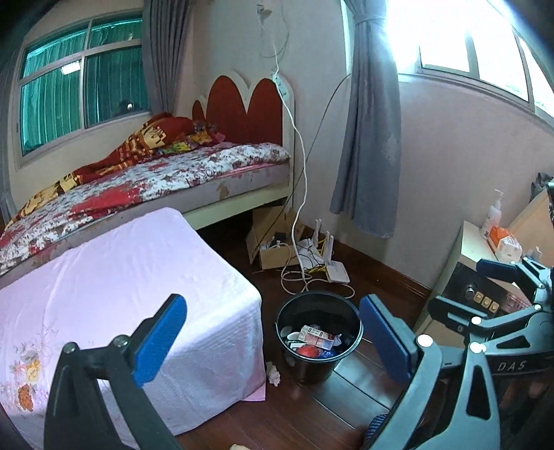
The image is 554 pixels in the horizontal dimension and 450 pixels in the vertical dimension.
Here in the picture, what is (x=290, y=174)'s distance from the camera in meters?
1.170

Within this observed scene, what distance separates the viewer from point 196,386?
0.328 m

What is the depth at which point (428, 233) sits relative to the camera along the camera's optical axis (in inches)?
28.56

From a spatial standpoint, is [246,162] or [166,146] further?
[166,146]

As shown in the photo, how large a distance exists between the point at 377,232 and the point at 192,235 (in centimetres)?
64.2

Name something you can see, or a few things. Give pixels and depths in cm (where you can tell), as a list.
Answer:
- milk carton (316,334): 59.6 cm
- crumpled tissue (273,374): 58.2 cm
- grey curtain (370,138): 63.8 cm
- cardboard box (273,243)
- pink-covered table (103,277): 38.5 cm
- black bin (312,367)

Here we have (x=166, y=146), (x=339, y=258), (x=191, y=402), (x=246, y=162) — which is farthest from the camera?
(x=166, y=146)

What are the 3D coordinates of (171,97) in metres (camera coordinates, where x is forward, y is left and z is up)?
(1.640, 1.012, 1.406)

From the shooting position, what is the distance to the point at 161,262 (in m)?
0.435

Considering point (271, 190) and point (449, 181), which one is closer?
point (449, 181)

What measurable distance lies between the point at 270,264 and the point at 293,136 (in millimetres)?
709

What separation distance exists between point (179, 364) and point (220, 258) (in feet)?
0.769

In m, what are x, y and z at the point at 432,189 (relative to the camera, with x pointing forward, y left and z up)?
(0.649, -0.647, 0.188)

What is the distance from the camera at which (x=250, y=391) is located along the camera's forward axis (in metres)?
0.512

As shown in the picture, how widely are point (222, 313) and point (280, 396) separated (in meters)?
0.450

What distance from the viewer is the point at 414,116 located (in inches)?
23.13

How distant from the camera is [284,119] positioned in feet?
3.403

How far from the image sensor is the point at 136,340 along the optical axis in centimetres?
6.9
